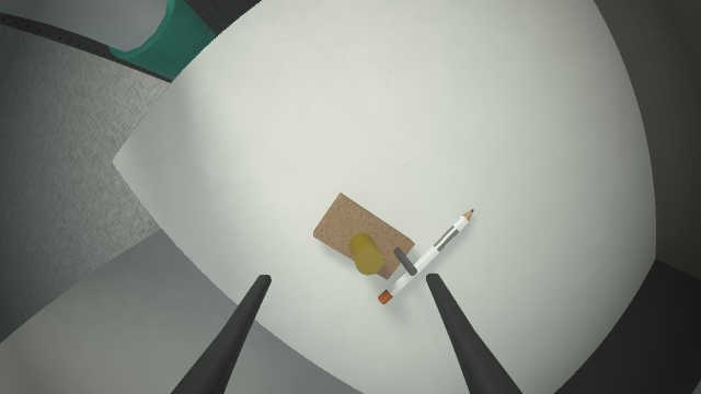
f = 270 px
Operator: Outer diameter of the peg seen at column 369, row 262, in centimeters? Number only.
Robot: 2
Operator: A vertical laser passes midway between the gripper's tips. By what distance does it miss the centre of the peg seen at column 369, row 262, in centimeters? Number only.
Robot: 3
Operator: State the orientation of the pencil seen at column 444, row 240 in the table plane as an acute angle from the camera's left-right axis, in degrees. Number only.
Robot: 45
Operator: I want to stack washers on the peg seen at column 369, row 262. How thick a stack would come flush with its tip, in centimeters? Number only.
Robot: 4
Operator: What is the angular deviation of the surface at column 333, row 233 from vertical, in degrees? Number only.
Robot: 90
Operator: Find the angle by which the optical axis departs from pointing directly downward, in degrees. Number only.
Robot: 13
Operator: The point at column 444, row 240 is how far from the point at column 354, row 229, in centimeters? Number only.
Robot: 9
